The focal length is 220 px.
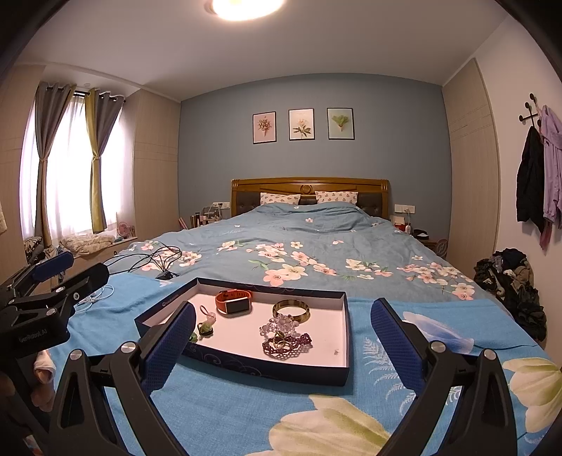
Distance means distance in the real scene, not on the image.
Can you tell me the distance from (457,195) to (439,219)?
375 mm

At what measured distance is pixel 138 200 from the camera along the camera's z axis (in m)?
2.130

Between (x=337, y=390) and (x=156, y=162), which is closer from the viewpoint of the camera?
(x=337, y=390)

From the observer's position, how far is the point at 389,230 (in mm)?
1414

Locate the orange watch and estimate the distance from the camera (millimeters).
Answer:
(234,302), 345 millimeters

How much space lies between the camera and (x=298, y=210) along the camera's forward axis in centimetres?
204.1

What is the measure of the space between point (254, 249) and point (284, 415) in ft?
2.349

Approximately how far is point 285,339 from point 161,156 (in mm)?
2934

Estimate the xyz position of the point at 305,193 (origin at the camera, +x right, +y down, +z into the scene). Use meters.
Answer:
(0.248, -0.535, 2.280)

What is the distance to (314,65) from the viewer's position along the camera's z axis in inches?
71.73

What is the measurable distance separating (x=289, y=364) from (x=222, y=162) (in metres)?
2.734

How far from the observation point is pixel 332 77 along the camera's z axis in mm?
1969

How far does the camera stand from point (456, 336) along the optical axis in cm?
22.9

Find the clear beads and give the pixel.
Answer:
(281, 324)

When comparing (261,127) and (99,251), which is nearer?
(99,251)

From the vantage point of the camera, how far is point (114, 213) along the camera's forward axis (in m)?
2.130

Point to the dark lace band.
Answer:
(304, 339)

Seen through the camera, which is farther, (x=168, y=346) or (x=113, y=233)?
(x=113, y=233)

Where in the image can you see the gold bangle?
[291, 310]

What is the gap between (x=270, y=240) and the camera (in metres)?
1.012

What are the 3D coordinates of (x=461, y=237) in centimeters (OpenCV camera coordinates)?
(193.3, -6.3, 173.9)
